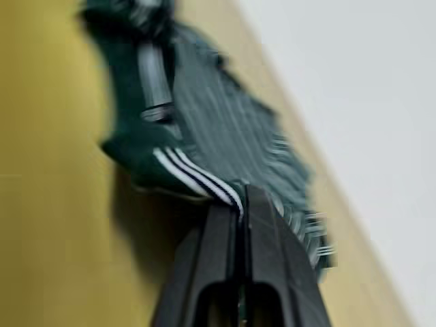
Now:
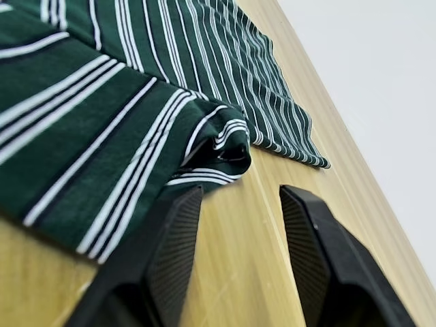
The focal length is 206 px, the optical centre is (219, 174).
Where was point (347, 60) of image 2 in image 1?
[303, 81]
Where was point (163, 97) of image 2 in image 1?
moved
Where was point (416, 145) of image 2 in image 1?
[365, 162]
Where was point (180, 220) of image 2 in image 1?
on the gripper
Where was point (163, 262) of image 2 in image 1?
on the gripper
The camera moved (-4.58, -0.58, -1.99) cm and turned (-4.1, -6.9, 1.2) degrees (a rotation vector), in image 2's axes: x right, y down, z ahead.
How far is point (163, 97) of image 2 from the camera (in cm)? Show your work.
Same point in image 1: it moved, so can't triangulate
Depth ~ 12.3 cm
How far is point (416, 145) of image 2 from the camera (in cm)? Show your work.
Same point in image 1: (365, 162)
Lens distortion: small
With the camera's turn undone = (365, 162) rotated by (4.1, 6.9, -1.2) degrees = (407, 141)
Parallax in x = 407 - 416 = -9 px, too small to triangulate
Depth ~ 51.3 cm
